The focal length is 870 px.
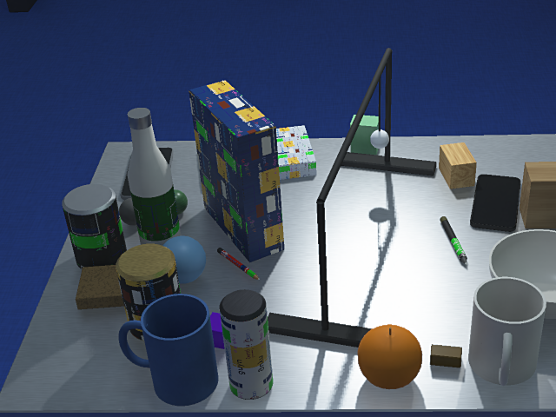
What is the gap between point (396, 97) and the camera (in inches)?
115.09

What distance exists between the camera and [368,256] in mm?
1246

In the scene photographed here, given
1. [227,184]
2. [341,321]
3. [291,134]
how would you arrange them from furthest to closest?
1. [291,134]
2. [227,184]
3. [341,321]

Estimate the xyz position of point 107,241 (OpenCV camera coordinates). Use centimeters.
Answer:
(-24.0, 4.6, 122.4)

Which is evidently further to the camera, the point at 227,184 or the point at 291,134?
the point at 291,134

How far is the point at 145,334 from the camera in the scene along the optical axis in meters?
0.990

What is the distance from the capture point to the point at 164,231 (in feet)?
4.053

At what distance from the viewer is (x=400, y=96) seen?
2.927 m

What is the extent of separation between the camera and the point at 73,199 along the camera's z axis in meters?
1.215

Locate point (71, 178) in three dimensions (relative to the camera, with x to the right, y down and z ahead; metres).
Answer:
(-0.620, -0.090, 2.624)

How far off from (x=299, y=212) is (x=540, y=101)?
1757 millimetres

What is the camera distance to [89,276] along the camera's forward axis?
47.87 inches

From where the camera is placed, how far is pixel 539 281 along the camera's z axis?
117.1 centimetres

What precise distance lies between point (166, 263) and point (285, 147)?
438 millimetres

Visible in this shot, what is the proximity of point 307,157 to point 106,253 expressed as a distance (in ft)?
1.244

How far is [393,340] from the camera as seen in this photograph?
100.2 cm

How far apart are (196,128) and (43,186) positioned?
4.742ft

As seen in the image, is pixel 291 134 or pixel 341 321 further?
pixel 291 134

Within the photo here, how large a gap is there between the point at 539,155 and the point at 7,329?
131.8 cm

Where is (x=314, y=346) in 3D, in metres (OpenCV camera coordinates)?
(0.047, 0.176, 1.104)

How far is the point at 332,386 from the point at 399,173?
0.483 m

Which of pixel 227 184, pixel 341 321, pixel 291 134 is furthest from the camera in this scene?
pixel 291 134
